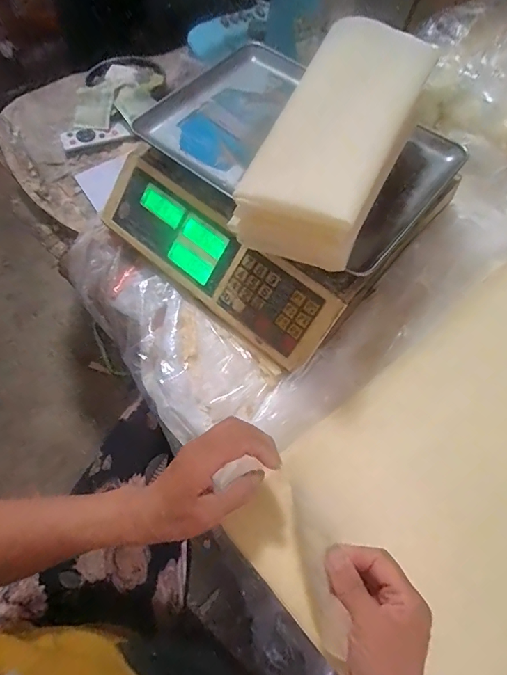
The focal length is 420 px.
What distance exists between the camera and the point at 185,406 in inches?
17.86

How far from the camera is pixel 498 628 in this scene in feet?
1.235

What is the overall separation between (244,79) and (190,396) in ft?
1.372

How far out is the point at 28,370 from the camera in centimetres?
102.6

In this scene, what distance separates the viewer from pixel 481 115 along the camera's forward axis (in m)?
0.560

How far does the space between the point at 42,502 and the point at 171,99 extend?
462 mm

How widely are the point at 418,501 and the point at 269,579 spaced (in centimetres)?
16.7

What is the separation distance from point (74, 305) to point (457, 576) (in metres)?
0.981

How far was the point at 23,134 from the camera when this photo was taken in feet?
2.260

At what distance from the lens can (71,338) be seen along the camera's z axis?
3.431 feet

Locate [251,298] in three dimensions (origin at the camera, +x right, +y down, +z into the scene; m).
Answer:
(-0.003, -0.044, 0.468)

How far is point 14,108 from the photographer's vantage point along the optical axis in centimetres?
71.1

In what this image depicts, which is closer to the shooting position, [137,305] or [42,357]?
[137,305]

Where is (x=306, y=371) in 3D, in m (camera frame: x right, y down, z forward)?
(0.057, 0.036, 0.446)

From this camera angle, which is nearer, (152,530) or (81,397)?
(152,530)

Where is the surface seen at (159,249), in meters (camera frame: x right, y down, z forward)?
(-0.116, -0.109, 0.513)

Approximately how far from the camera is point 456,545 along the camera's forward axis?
408 mm

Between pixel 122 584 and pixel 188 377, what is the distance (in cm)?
23.5

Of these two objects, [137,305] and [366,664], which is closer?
[366,664]

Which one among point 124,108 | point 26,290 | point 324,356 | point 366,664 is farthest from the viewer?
point 26,290

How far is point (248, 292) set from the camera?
1.534 ft

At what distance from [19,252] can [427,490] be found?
45.55 inches

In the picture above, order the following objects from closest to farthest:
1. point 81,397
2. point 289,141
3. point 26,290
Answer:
1. point 289,141
2. point 81,397
3. point 26,290
